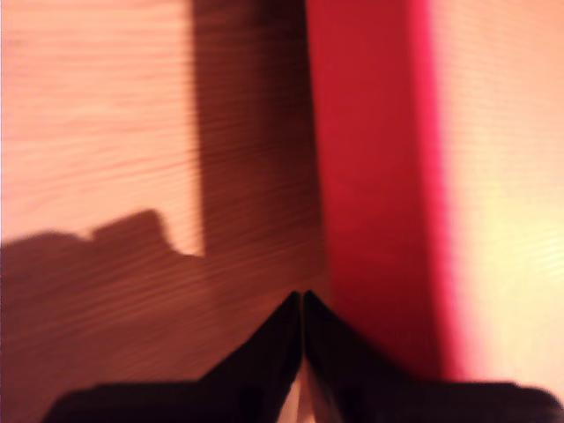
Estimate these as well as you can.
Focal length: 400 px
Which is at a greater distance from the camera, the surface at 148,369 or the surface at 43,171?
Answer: The surface at 148,369.
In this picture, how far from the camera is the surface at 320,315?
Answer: About 11.1 centimetres.
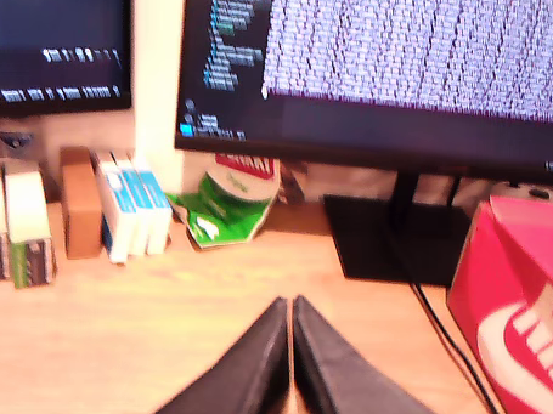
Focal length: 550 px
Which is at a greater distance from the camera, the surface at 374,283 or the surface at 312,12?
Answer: The surface at 374,283.
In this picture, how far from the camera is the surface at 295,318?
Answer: About 11.8 centimetres.
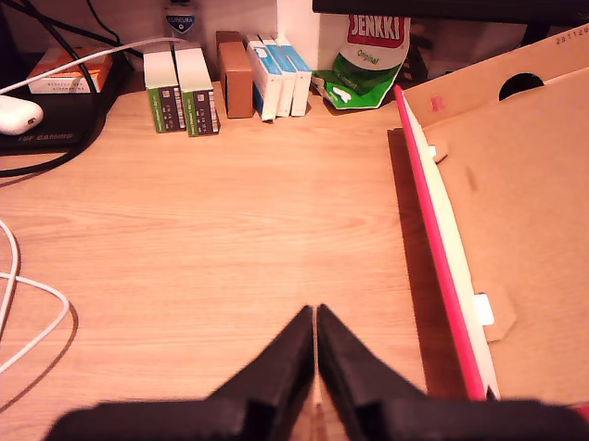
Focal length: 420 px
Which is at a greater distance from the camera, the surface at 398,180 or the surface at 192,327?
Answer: The surface at 398,180.
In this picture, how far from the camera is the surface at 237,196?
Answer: About 37.0 centimetres.
